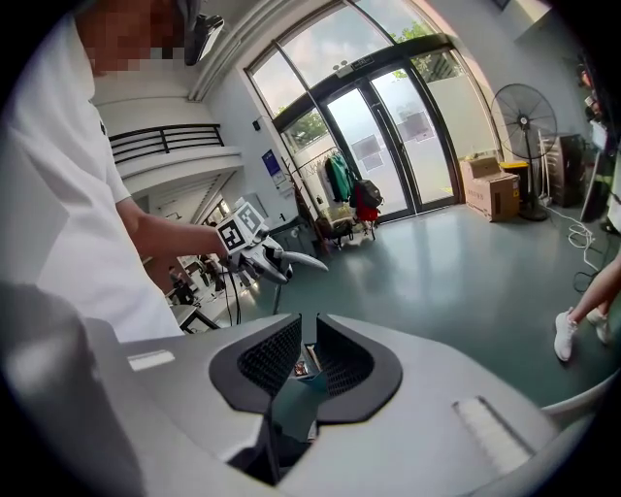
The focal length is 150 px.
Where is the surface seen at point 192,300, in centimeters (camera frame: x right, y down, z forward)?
(-330.9, 153.3, 328.2)

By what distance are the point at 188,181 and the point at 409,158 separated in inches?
142.87

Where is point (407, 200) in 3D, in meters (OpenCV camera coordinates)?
(1.543, -0.727, 2.073)

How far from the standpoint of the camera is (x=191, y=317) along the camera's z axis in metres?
0.743

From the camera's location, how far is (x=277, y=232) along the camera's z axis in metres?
2.721

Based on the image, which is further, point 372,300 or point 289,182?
point 289,182

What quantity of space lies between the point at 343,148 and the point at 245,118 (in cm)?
204.7

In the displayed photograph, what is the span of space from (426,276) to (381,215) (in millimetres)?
1583

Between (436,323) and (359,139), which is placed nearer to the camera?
(436,323)

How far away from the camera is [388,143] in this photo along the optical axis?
5.881 feet

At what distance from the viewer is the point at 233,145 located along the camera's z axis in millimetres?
2609

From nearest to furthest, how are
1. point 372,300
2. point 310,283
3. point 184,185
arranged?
point 372,300, point 310,283, point 184,185

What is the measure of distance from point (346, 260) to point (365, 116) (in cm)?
221.5

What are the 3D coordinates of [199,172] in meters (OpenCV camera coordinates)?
(-1.933, -1.262, 2.010)

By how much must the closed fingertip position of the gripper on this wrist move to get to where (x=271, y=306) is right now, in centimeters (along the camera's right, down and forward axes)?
(-52.3, 74.8, 170.4)

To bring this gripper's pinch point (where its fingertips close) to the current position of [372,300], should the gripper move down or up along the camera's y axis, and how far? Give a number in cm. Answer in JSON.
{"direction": "down", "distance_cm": 41.9}

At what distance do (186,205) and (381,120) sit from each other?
4.878m

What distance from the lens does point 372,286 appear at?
1.306 metres

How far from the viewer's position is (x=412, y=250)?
144.0cm

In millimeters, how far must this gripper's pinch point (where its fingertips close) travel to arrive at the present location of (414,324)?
1065

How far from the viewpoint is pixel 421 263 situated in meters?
1.211

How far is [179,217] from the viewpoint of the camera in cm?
292.3

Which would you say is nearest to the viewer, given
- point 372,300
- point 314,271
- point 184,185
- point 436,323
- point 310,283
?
point 436,323

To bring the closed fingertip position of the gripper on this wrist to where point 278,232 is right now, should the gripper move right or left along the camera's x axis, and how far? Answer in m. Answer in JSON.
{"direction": "left", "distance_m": 0.603}

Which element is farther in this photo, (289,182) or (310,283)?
(289,182)

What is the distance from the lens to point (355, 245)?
7.428ft

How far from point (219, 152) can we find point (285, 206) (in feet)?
5.572
